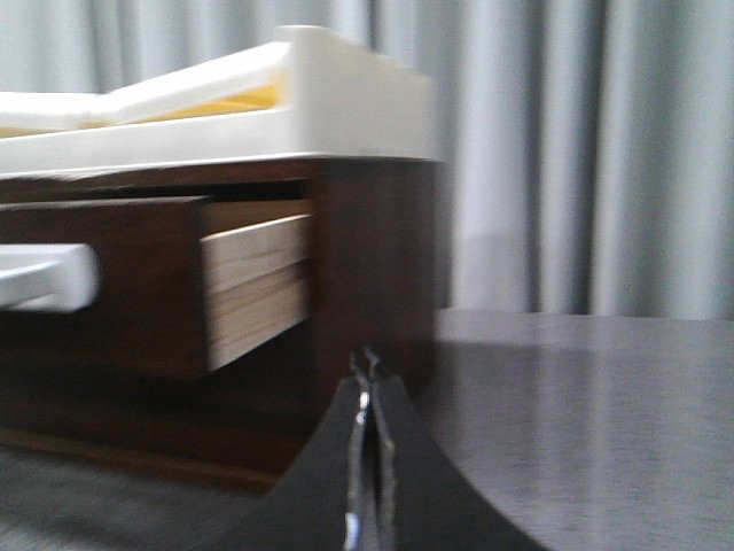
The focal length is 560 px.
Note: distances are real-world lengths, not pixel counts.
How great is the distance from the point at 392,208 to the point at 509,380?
22.3 cm

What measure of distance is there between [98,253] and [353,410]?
207mm

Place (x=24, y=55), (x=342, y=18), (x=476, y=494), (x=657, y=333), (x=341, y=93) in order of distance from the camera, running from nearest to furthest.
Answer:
1. (x=476, y=494)
2. (x=341, y=93)
3. (x=657, y=333)
4. (x=342, y=18)
5. (x=24, y=55)

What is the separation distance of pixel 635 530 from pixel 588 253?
0.494m

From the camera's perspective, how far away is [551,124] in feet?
2.405

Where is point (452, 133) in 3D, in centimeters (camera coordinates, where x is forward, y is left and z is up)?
(81.2, -11.7, 18.7)

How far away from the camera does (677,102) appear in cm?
70.8

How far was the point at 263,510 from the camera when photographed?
0.069 metres

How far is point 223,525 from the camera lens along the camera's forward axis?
33.4cm

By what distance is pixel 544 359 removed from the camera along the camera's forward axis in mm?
581

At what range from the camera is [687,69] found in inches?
27.56

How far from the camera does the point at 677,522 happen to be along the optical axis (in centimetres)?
30.6

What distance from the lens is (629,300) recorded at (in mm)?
729

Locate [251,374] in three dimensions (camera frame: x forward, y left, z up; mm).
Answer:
(345, 73, -68)

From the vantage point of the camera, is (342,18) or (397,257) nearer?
(397,257)

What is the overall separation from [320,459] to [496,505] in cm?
28.9

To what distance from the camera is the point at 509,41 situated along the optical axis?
2.434ft

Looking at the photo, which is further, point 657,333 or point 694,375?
point 657,333

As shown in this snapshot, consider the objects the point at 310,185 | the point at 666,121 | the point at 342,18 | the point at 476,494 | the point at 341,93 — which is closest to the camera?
the point at 476,494

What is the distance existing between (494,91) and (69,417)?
2.015ft

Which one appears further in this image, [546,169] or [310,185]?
[546,169]

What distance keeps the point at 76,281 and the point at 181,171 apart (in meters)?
0.111

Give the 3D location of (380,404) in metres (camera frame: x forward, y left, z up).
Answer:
(0.098, -0.002, -0.025)
